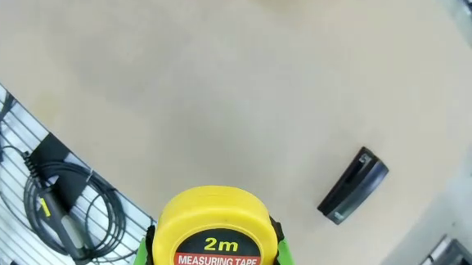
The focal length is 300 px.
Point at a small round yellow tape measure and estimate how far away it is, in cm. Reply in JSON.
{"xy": [214, 245], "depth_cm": 11.7}
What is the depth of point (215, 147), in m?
0.41
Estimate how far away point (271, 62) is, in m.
0.38
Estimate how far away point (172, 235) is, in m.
0.12
